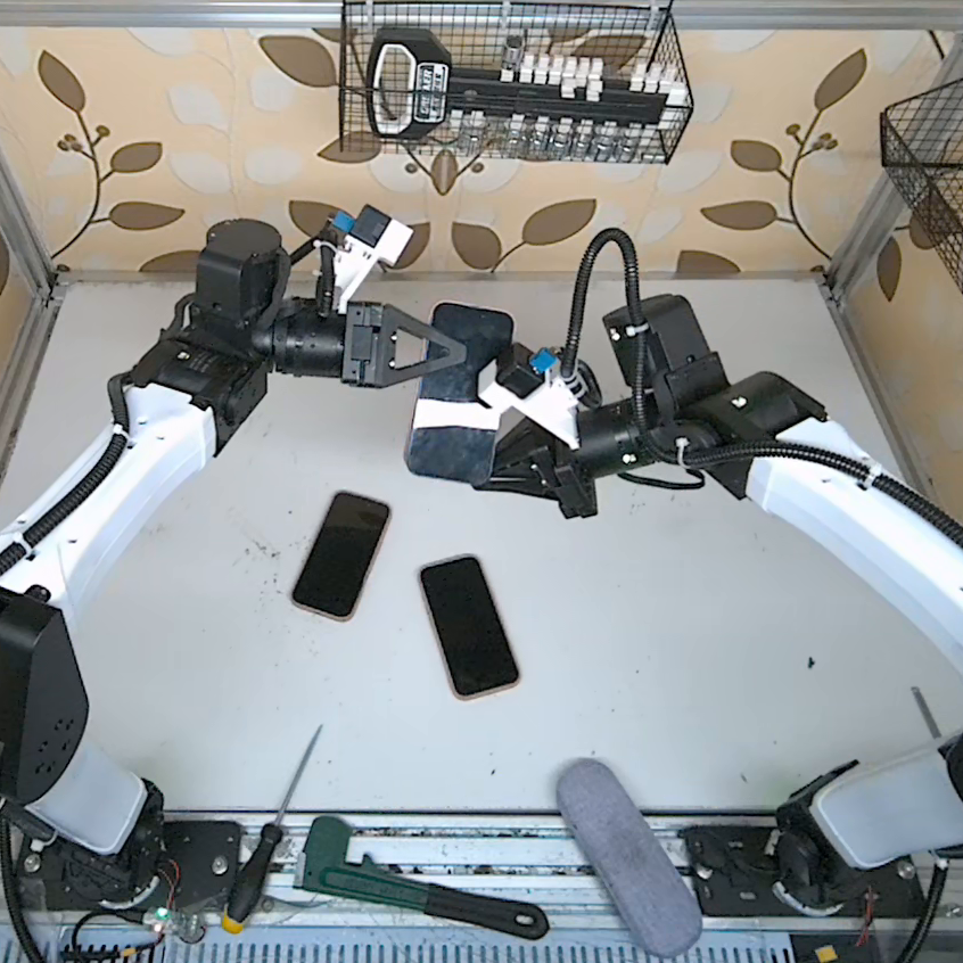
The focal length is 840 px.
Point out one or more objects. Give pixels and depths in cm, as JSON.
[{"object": "black socket set rail", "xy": [416, 89], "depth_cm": 85.2}, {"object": "grey oblong pouch", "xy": [590, 793], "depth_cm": 76.5}]
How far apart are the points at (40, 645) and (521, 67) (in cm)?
67.0
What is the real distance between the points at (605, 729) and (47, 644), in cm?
60.8
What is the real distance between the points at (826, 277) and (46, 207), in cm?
114.1
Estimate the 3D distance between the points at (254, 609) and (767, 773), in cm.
53.7
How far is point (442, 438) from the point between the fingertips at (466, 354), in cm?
7.2
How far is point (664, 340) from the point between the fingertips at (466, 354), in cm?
15.6
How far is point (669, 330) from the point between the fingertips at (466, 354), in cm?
16.0
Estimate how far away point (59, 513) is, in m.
0.482
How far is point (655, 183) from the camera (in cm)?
113.8
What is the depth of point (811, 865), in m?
0.648
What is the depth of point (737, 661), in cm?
86.6
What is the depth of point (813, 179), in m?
1.120
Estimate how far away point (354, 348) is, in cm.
64.2
